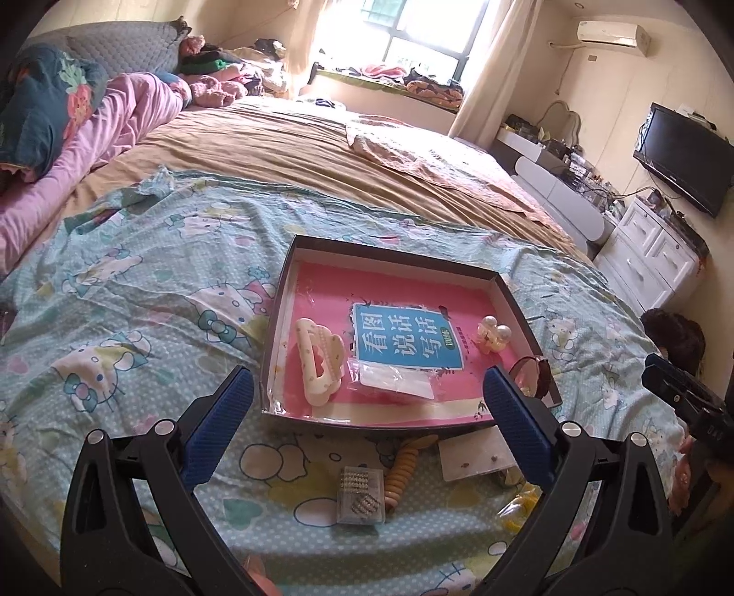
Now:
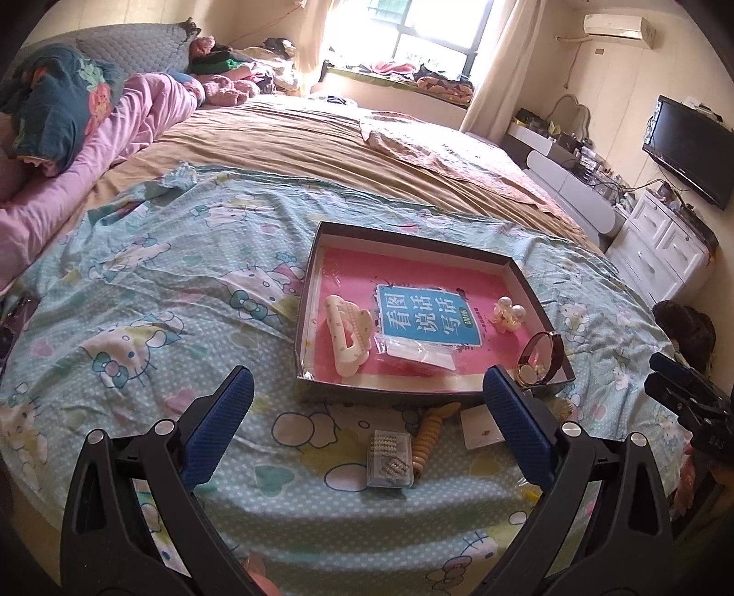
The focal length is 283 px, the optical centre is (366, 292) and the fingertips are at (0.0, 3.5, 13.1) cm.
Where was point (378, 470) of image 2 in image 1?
[348, 506]
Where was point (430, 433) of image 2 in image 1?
[406, 466]
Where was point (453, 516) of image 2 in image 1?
[428, 550]
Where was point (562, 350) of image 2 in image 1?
[548, 375]
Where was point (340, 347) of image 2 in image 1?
[309, 376]
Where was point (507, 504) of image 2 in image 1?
[485, 535]
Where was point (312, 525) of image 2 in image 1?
[281, 561]
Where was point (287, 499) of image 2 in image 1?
[256, 534]
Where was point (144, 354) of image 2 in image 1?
[112, 378]
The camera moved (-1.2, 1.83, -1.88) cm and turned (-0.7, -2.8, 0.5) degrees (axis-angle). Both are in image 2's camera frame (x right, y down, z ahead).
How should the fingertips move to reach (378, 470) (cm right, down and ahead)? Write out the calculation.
Match in image 1: (348, 506)
Lens distortion: too large to triangulate
Depth ≈ 16.9 cm
Right of the camera ≈ 0.8 cm
Down from the camera ≈ 12.4 cm
From the fingertips = (right, down, depth) - fingertips = (0.8, 12.4, 16.9) - (0.0, 3.5, 13.1) = (0.8, 8.9, 3.8) cm
Is that point where the fingertips would close? no
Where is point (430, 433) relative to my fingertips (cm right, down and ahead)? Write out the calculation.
Match in image 1: (406, 466)
Lens distortion: too large to triangulate
Depth ≈ 21.0 cm
Right of the camera ≈ 5.3 cm
Down from the camera ≈ 11.7 cm
From the fingertips = (right, down, depth) - fingertips = (5.3, 11.7, 21.0) - (0.0, 3.5, 13.1) = (5.3, 8.2, 7.9) cm
Is that point where the fingertips would close? no
